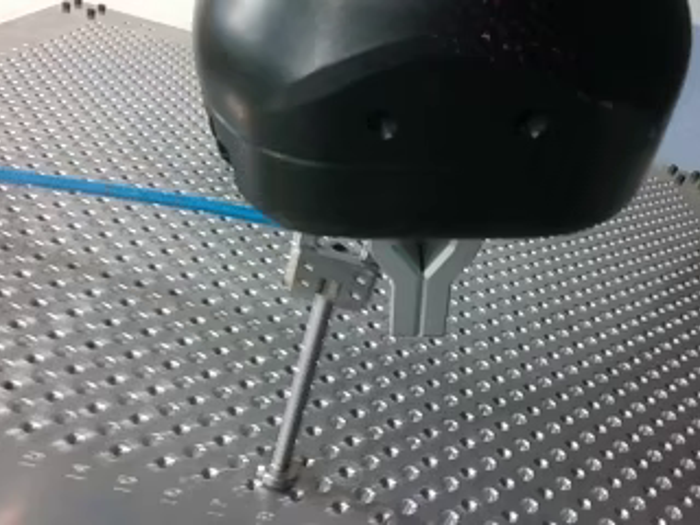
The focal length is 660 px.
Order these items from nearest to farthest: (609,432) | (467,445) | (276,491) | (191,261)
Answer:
(276,491), (467,445), (609,432), (191,261)

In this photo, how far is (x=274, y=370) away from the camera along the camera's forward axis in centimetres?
35.9

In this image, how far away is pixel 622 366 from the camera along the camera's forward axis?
1.450 feet

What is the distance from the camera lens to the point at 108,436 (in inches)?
11.71

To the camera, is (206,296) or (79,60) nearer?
(206,296)

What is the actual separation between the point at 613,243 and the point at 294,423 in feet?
1.389

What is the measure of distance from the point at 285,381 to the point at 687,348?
30.4 centimetres

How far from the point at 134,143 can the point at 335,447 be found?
34.2cm

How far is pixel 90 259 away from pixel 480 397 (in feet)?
0.808

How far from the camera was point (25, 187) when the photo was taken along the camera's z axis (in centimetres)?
45.8

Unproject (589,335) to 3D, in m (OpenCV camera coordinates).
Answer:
(0.167, 0.051, 0.460)

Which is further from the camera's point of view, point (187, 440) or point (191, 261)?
point (191, 261)

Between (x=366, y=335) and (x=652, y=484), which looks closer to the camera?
(x=652, y=484)

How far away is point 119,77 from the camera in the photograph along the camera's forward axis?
66.9 cm

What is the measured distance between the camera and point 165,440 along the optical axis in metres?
0.303

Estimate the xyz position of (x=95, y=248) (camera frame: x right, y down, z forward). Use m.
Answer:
(-0.158, -0.009, 0.417)

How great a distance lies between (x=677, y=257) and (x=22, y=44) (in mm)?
667

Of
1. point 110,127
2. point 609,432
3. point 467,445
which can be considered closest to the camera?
point 467,445

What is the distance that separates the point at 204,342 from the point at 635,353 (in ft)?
0.957

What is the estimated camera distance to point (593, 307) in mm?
495

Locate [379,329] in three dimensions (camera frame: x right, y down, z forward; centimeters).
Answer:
(1.8, 4.2, 41.2)

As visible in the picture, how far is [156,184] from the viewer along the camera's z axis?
0.502 meters

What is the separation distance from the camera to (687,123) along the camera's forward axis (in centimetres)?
102.2
